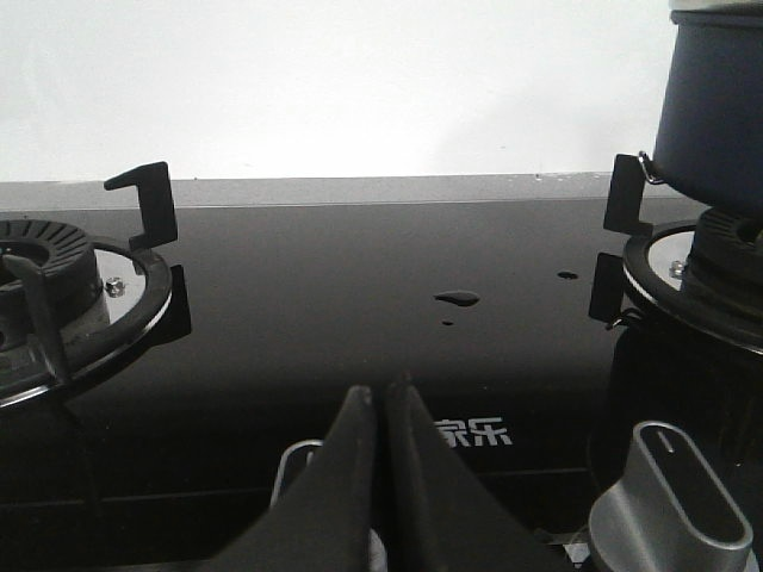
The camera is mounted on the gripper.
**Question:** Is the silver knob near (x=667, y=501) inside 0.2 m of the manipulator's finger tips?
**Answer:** yes

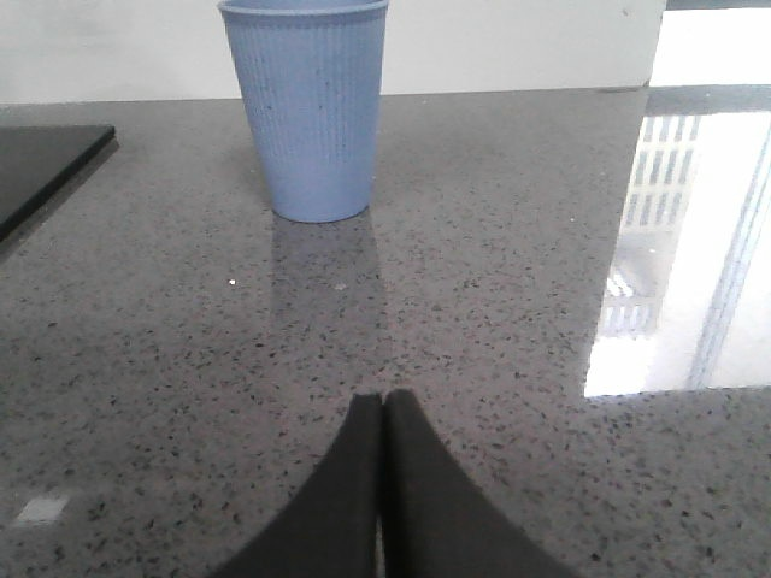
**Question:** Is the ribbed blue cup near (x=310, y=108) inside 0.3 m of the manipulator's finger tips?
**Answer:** yes

